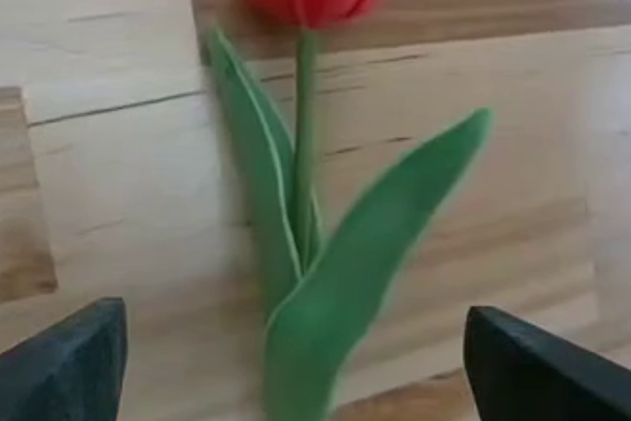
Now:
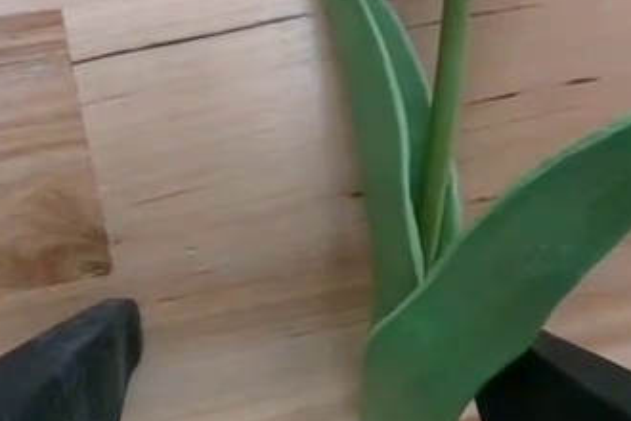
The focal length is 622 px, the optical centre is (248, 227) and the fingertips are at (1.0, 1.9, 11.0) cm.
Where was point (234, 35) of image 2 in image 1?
[149, 106]
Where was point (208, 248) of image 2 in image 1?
[134, 268]
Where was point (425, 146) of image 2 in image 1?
[293, 180]
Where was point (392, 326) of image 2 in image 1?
[286, 311]
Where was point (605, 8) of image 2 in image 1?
[406, 90]
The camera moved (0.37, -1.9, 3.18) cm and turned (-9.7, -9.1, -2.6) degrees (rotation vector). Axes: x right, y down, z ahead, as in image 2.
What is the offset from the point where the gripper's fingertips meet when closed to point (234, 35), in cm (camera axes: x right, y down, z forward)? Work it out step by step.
Same point in image 1: (149, 106)
Lens distortion: small
Corrected for the turn = (149, 106) rotated by (9.7, 9.1, 2.6) degrees = (255, -8)
Shift in y = -8 - 35 = -43 px
Pixels from centre = -8 - 227 = -235 px
Depth = (focal length * move down - pixels from centre * move ahead) / shift = (622 * (-1.9) - (-235) * 3.18) / (-43) = (-1181.8 - (-747.3)) / (-43) = -434.5 / (-43) = 10.1 cm
Right of the camera = (x - centre x) * depth / focal length = (234 - 248) * 10.1 / 622 = -0.2 cm
Down from the camera = (y - centre y) * depth / focal length = (35 - 227) * 10.1 / 622 = -3.1 cm
From the fingertips = (right, down, depth) - fingertips = (-0.2, -3.1, 10.1) - (1.0, 1.9, 11.0) = (-1.2, -5.0, -0.9) cm
Between the fingers? no
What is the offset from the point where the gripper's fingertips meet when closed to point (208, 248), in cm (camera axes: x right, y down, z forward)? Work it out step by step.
Same point in image 1: (134, 268)
Lens distortion: small
Corrected for the turn = (134, 268) rotated by (9.7, 9.1, 2.6) degrees = (235, 159)
Shift in y = 159 - 248 = -89 px
Pixels from centre = 159 - 227 = -68 px
Depth = (focal length * move down - pixels from centre * move ahead) / shift = (622 * (-1.9) - (-68) * 3.18) / (-89) = (-1181.8 - (-216.24)) / (-89) = -965.56 / (-89) = 10.8 cm
Right of the camera = (x - centre x) * depth / focal length = (208 - 248) * 10.8 / 622 = -0.7 cm
Down from the camera = (y - centre y) * depth / focal length = (248 - 227) * 10.8 / 622 = 0.4 cm
From the fingertips = (right, down, depth) - fingertips = (-0.7, 0.4, 10.8) - (1.0, 1.9, 11.0) = (-1.7, -1.5, -0.2) cm
Between the fingers? maybe
